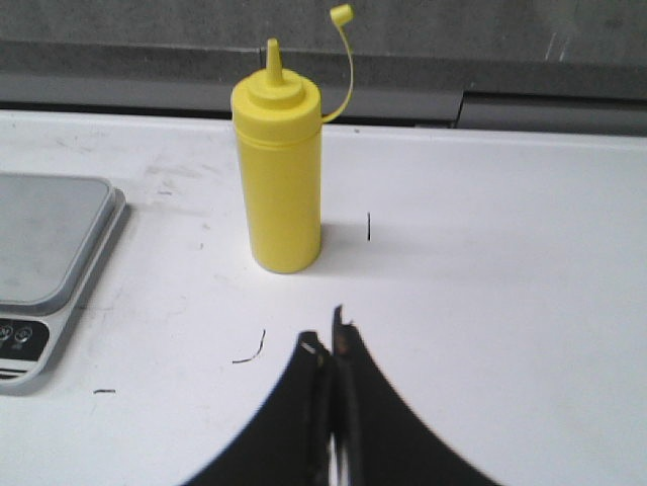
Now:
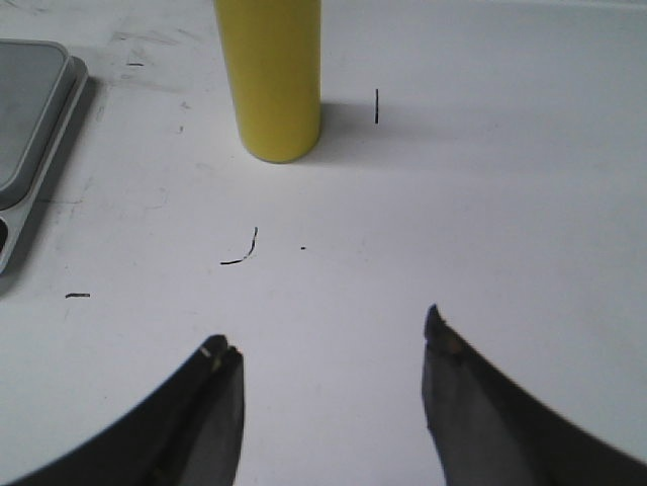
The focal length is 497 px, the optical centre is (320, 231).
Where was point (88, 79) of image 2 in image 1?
[125, 206]
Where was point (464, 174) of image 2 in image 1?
[445, 283]
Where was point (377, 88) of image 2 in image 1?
[369, 212]
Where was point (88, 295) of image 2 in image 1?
[114, 391]
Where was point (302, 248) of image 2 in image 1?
hidden
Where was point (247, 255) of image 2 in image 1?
[255, 354]
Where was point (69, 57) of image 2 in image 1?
[112, 188]
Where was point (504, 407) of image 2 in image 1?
on the gripper
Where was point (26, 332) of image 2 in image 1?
[57, 425]
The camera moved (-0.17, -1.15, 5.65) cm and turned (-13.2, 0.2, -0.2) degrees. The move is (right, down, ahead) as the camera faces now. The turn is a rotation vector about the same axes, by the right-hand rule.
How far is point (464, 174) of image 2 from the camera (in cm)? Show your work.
Match in image 1: (445, 283)
Lens distortion: small
Without the rotation = (445, 283) rotated by (13.2, -0.2, 0.2) degrees = (443, 168)
Disparity in x = 443 - 464 = -21 px
Pixels from centre = 443 - 320 = 123 px
Depth = (focal length * move right - pixels from centre * move ahead) / disparity = (497 * (-0.17) - 123 * 5.65) / (-21) = (-84.49 - 694.95) / (-21) = -779.44 / (-21) = 37.1 cm
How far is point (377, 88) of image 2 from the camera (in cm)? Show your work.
Match in image 1: (369, 212)
Lens distortion: small
Without the rotation = (369, 212) rotated by (13.2, -0.2, 0.2) degrees = (369, 94)
Disparity in x = 369 - 377 = -8 px, too small to triangulate
Depth ~ 42.0 cm
